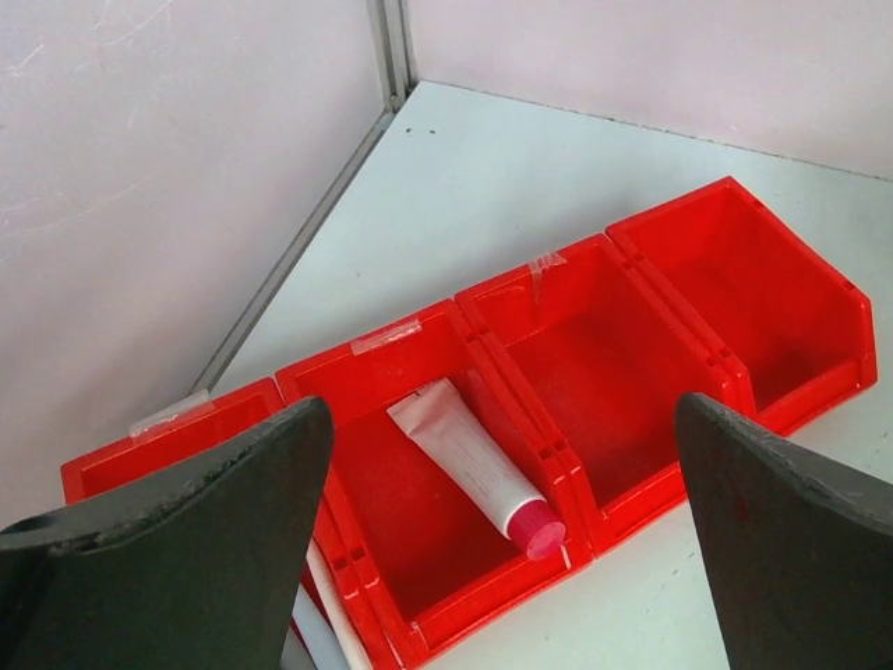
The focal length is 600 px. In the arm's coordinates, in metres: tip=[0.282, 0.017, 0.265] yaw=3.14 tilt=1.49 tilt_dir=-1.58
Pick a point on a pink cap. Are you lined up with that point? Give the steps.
Pink cap: at (536, 529)
Where the gripper would land, going straight down: (498, 602)
Offset right in the picture ≈ 0.021 m
Offset up in the picture ≈ 0.031 m
Picture right, in the arm's axes = (cos(yaw), sin(yaw)) = (cos(3.14), sin(3.14)) = (-1.000, 0.002)
Picture up, in the arm's axes = (-sin(yaw), cos(yaw)) = (-0.002, -1.000)
Move = offset right · picture right + offset up · picture up = 0.021 · (-1.000, 0.002) + 0.031 · (-0.002, -1.000) = (-0.021, -0.031) m
Target = tip + move = (0.282, 0.017) + (-0.021, -0.031) = (0.261, -0.014) m
Length of the move = √((-0.021)² + (-0.031)²) = 0.037 m
Lined up (within 0.02 m)? 0.037 ≥ 0.02, so no
